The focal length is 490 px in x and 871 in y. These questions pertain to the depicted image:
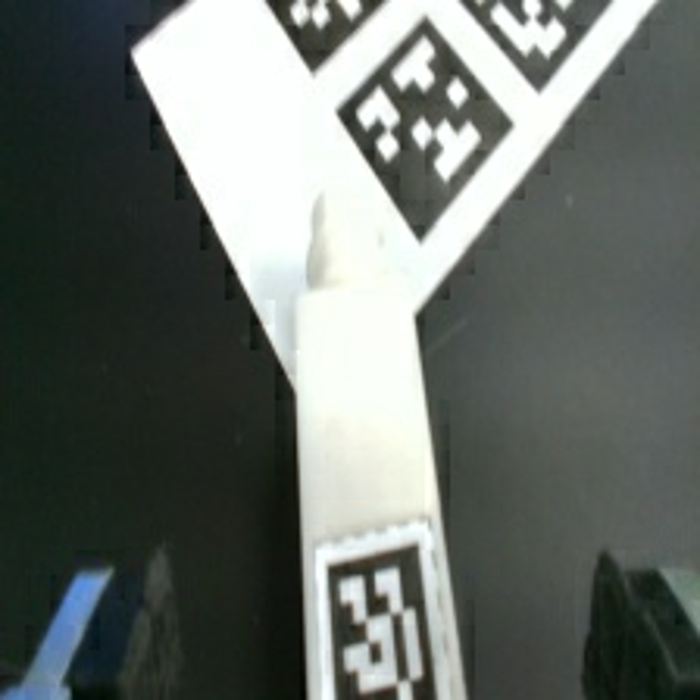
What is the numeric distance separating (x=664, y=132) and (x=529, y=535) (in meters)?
0.105

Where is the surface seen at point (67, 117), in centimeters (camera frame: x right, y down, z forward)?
(-11.4, -5.1, 19.6)

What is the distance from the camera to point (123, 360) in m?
0.158

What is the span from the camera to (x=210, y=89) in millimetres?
196

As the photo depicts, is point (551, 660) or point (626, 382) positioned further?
point (626, 382)

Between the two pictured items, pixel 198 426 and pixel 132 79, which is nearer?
pixel 198 426

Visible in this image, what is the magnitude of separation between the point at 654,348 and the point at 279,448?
0.114 metres

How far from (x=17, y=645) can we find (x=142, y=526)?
3.5 cm

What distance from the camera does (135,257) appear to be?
0.171 meters

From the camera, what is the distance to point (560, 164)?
0.574ft

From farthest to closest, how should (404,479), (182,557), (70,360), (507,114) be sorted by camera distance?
(507,114)
(70,360)
(182,557)
(404,479)

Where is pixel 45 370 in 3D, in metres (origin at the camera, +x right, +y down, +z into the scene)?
(-0.099, 0.005, 0.158)

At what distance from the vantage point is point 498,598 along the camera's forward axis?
0.423ft

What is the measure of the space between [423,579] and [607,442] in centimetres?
7.1

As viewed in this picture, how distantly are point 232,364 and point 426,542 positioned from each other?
77 millimetres

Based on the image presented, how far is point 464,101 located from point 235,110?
88 mm

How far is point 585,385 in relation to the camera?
147 mm

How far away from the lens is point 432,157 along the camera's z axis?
179 mm

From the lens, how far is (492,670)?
124 millimetres

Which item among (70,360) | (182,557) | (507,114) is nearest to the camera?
(182,557)

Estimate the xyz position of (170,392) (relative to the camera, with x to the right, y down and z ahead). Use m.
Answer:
(-0.057, 0.008, 0.153)

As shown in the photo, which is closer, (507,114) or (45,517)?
(45,517)

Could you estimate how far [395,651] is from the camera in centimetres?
9.7
